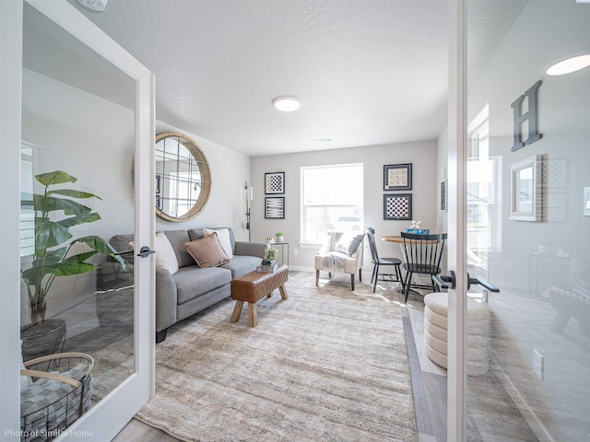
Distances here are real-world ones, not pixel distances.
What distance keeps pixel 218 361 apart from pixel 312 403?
2.72ft

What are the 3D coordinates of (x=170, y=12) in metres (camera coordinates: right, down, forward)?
(-0.78, -1.30, 1.46)

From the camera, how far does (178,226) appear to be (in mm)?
3531

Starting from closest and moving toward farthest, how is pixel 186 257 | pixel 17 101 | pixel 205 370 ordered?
1. pixel 17 101
2. pixel 205 370
3. pixel 186 257

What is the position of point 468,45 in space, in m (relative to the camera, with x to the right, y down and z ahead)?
(0.73, -0.73, 0.98)

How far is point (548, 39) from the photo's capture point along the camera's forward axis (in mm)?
767

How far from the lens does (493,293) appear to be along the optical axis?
39.5 inches

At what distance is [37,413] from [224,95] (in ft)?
8.68

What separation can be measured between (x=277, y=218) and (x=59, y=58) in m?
4.12

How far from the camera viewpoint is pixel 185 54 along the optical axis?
1.86m

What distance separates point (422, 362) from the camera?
6.19 feet

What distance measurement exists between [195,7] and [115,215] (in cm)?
136

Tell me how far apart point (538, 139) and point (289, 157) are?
447 cm

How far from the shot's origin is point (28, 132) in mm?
979

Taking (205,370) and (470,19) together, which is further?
(205,370)

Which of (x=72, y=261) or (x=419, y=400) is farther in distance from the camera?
(x=419, y=400)

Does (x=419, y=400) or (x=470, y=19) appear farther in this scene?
(x=419, y=400)

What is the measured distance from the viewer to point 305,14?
1.47 metres

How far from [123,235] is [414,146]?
14.5 ft

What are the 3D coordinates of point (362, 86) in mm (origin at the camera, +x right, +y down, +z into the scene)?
(665, -1326, 2311)

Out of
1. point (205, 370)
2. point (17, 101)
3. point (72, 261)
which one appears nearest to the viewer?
point (17, 101)

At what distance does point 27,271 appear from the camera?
0.97 metres

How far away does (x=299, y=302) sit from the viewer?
10.3 feet
